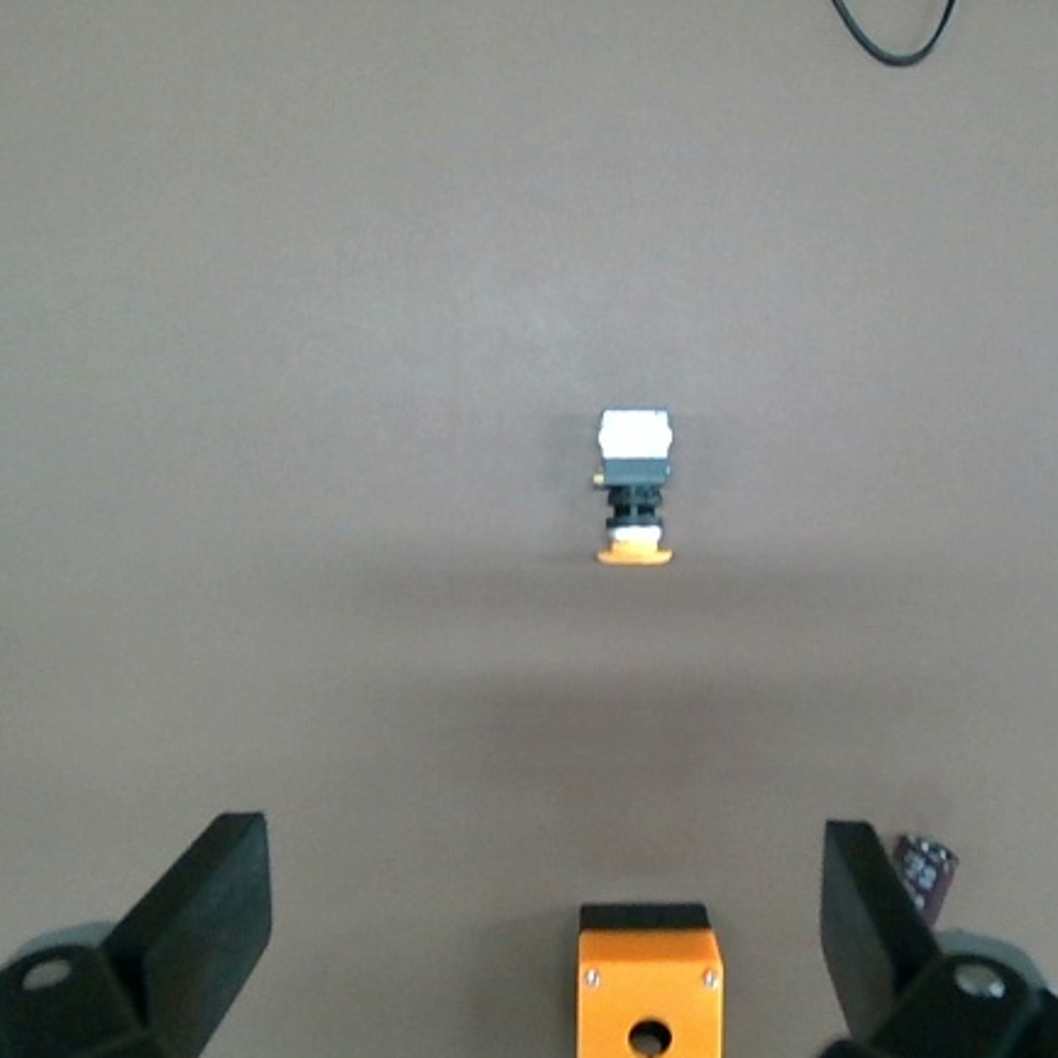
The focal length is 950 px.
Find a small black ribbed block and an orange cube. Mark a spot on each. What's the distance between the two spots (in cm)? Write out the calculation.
Small black ribbed block: at (929, 871), depth ≈ 50.3 cm
Orange cube: at (651, 1005), depth ≈ 46.4 cm
Gap across the image ≈ 15.9 cm
Depth gap = 50.3 − 46.4 = 3.9 cm
Total distance = √(gap across the image² + depth gap²) = √(15.9² + 3.9²) = 16.4 cm
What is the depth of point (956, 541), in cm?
51.7
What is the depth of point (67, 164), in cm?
48.8
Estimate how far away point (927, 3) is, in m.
0.498
